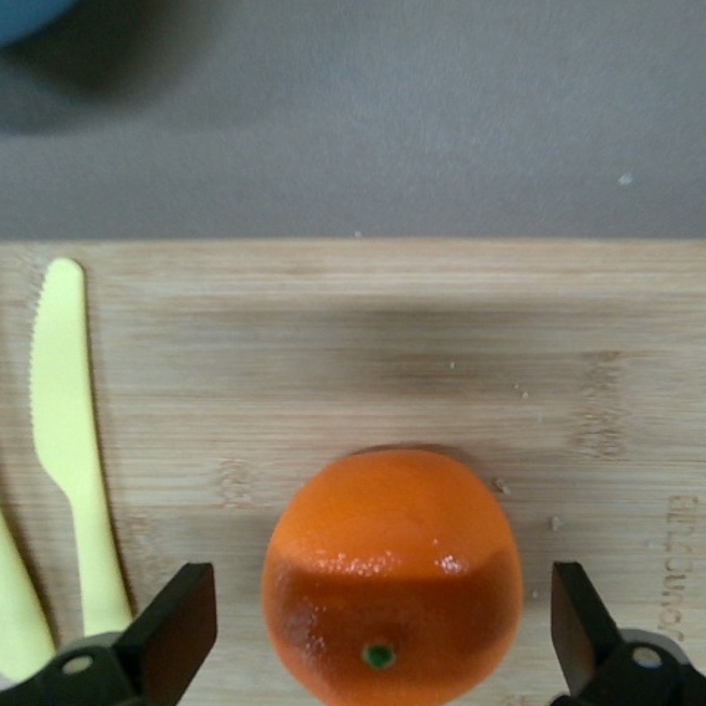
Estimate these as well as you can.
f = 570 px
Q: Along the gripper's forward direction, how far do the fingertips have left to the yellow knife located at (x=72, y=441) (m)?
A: 0.029m more.
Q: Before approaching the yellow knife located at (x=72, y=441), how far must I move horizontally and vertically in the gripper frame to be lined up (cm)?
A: Move the gripper 10.7cm left and 3.2cm up.
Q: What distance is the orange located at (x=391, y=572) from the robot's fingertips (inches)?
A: It measures 0.9in.
